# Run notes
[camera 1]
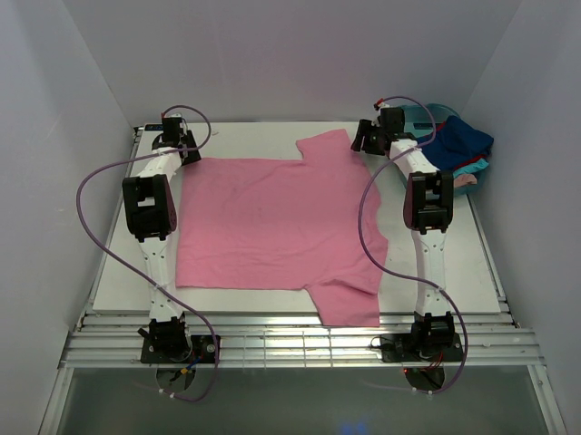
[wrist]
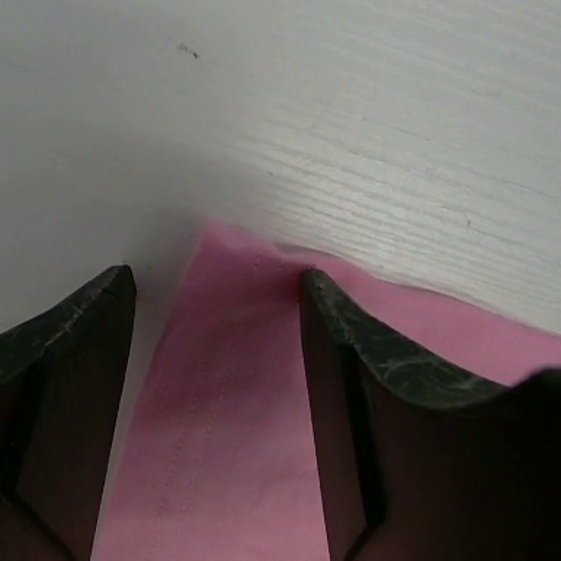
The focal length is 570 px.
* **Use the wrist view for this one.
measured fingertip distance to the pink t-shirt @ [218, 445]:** 0.047 m
